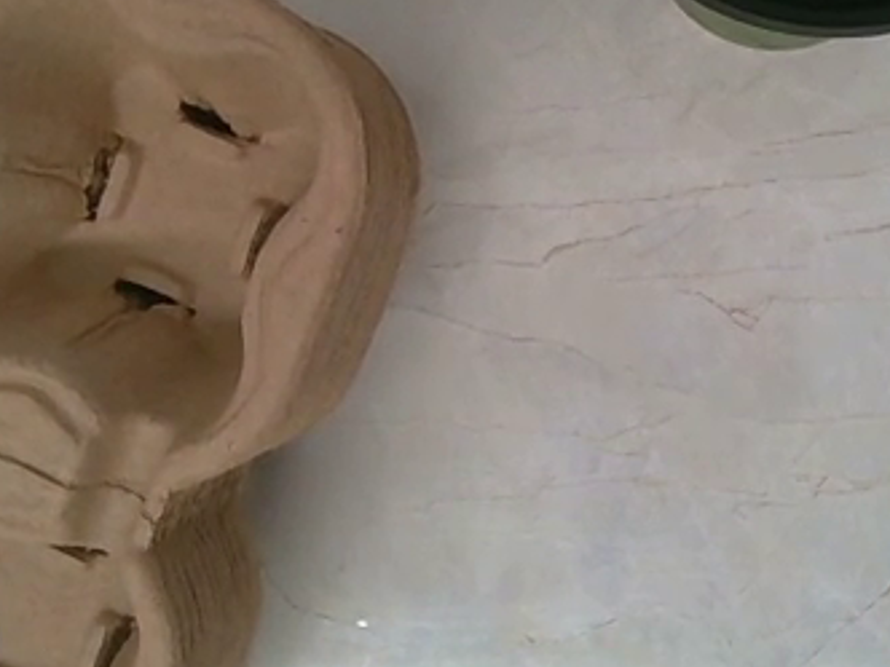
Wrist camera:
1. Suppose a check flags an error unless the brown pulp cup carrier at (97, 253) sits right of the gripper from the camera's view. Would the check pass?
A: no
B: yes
A
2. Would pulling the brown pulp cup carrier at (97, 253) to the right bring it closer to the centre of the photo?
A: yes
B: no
A
